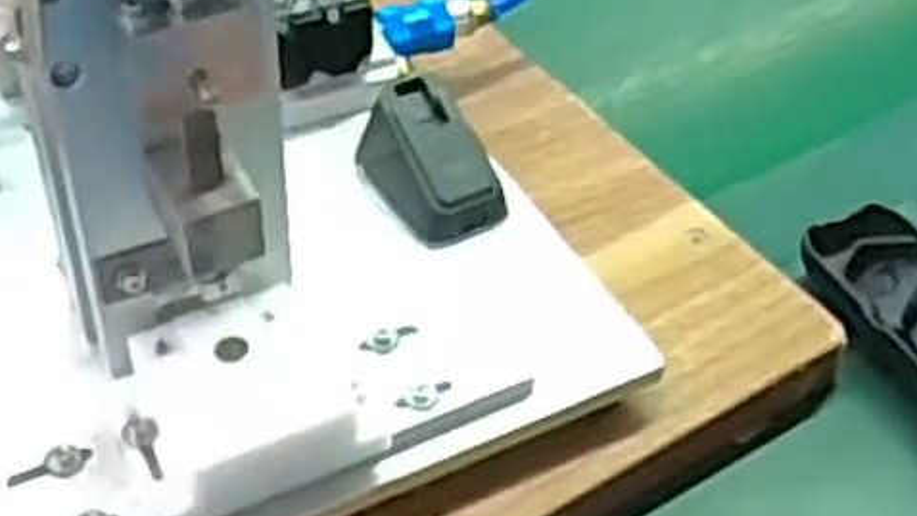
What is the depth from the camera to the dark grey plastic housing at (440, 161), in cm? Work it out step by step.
Edge pixels: (382, 88), (486, 231)
Physical size parallel to the image plane ≈ 7.2 cm
Size in pixels = √((486 - 382)² + (231 - 88)²) = 177 px
Focal length ≈ 1430 px
Depth = focal length × physical size / size in pixels = 1430 × 7.2 / 177 = 58.2 cm
